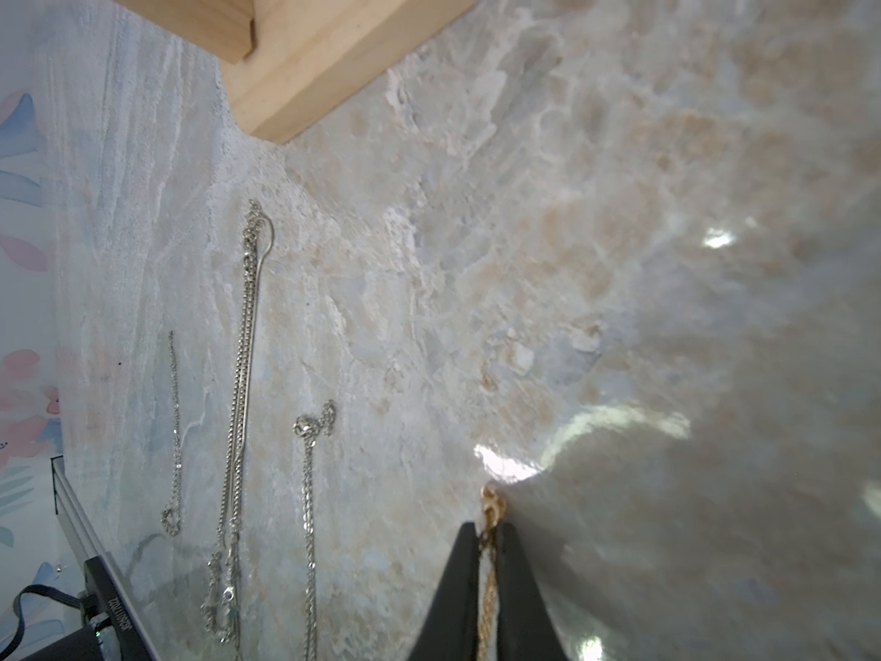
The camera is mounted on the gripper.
sideways offset the clasp at <491, 504> vs gripper
Report lengths in metres. Tell me briefly.
0.001 m left or so.
Robot, how far up or down in your own frame do you need to shift to line up with the clasp at <491, 504>? Report lengths in metres. Tell me briefly.
0.005 m up in the tool frame.
How far is it, along the gripper's heading, from the fingertips to the clasp at <491, 504>? Report lengths in metres. Tell me briefly.
0.006 m along the approach axis.
